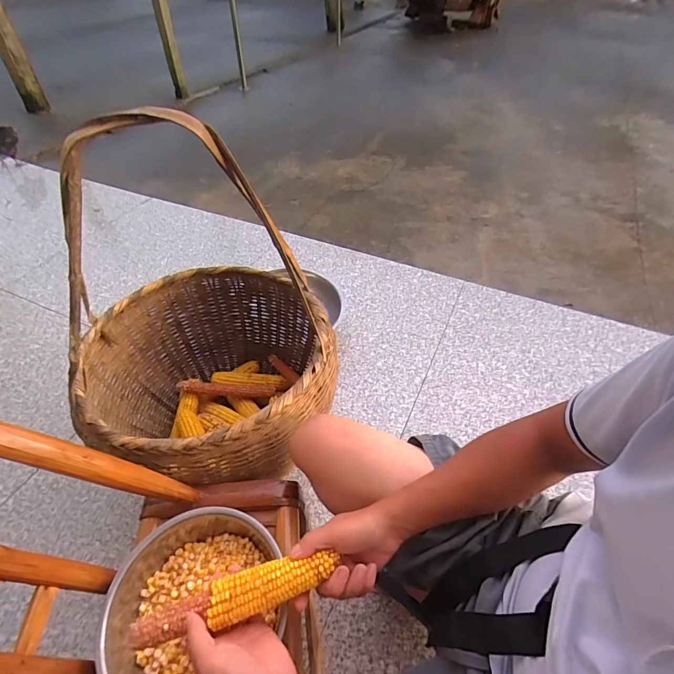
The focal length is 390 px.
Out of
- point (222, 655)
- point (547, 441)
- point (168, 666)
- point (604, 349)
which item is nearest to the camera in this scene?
point (222, 655)

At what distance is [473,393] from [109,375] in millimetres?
963

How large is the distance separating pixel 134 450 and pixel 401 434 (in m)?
0.664

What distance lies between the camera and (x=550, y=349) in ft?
4.046

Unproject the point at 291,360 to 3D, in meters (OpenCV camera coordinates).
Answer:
(-0.131, 0.068, 1.111)

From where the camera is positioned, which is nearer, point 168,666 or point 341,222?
point 168,666

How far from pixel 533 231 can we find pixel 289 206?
4.023ft

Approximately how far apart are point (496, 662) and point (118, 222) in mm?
2091

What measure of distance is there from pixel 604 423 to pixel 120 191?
2.339 metres

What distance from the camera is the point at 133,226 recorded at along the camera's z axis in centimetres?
181.9

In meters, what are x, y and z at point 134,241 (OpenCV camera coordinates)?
(-0.905, -0.428, 1.737)

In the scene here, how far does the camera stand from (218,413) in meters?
1.004

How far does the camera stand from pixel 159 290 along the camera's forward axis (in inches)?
37.14

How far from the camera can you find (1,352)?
1292mm

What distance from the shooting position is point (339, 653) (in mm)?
747

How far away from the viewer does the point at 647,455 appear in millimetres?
287

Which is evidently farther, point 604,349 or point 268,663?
point 604,349

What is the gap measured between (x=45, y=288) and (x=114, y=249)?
0.324 m

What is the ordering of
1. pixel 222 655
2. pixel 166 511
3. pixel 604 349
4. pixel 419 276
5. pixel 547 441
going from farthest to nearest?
pixel 419 276
pixel 604 349
pixel 166 511
pixel 547 441
pixel 222 655

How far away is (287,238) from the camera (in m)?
1.710

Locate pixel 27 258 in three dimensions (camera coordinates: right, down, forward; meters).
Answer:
(-1.306, -0.331, 1.640)

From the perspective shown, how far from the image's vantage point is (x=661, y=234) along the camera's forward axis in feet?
5.986

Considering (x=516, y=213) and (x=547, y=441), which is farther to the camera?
(x=516, y=213)
